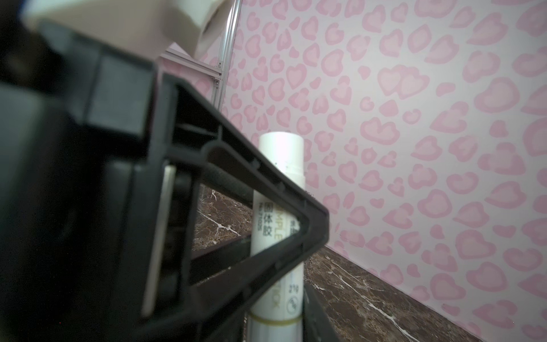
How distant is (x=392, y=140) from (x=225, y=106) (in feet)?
2.012

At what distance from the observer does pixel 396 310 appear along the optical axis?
469mm

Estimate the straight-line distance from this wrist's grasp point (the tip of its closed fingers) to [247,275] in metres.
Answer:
0.042

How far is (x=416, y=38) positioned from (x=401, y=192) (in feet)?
1.241

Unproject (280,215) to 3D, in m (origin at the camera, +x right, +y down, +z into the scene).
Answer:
(0.004, 0.017, 0.082)

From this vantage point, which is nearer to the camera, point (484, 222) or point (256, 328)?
point (256, 328)

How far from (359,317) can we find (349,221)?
253 millimetres

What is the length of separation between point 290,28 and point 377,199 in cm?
58.5

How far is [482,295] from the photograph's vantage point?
0.481 m

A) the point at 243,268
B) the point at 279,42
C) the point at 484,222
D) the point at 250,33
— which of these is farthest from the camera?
the point at 250,33

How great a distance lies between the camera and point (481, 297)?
482 mm

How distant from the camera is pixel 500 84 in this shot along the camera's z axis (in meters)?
0.434

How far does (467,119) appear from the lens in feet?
1.521

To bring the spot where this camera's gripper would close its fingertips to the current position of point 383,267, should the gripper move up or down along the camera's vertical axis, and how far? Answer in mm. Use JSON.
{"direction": "down", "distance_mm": 222}

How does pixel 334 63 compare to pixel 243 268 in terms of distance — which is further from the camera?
pixel 334 63

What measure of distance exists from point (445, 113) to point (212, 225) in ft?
2.204

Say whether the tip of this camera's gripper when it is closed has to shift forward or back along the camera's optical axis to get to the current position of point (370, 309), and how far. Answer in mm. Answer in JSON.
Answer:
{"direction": "forward", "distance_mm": 354}

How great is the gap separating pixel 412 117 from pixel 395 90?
0.082 m

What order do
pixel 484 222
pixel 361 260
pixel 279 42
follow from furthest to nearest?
pixel 279 42 > pixel 361 260 > pixel 484 222

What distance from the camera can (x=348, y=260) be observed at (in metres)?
0.623

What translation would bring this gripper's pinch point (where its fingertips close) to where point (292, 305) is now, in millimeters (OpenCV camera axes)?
(9, 0, -17)

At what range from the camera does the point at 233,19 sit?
705 mm

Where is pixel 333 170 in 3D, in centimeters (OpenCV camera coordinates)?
(19.9, -0.5, 62.1)

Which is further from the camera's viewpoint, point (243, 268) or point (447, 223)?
point (447, 223)

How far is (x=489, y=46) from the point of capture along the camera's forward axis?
1.434 feet

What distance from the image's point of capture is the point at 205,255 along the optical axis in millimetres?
87

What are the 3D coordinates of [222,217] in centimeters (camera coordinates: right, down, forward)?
(-15.2, 13.3, 59.6)
